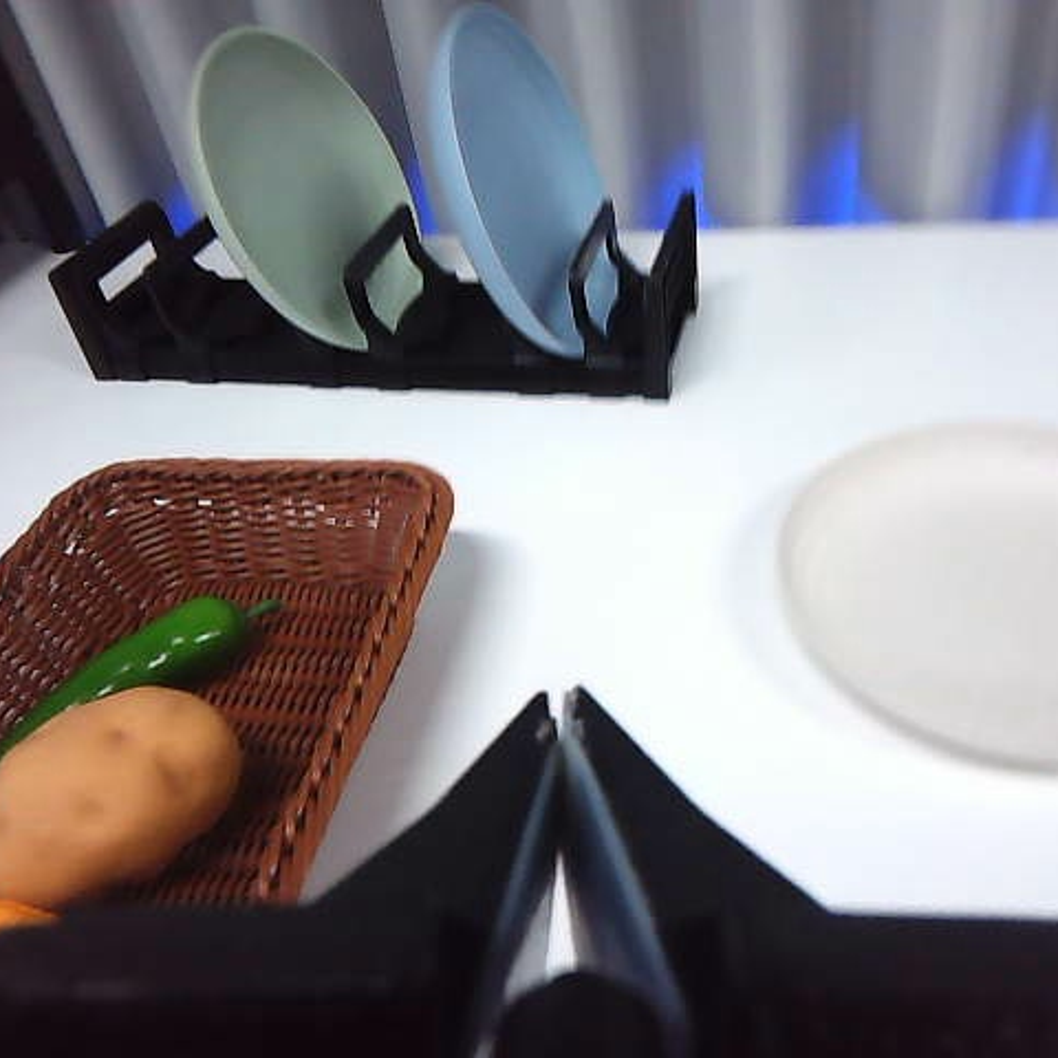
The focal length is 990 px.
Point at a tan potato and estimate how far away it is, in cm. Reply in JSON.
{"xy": [91, 805], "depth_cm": 32.0}
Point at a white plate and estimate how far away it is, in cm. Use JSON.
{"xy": [1021, 589], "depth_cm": 44.0}
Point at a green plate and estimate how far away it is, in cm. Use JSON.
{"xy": [296, 166], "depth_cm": 64.8}
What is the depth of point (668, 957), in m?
0.071
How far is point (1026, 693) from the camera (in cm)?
39.9
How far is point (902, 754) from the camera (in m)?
0.388
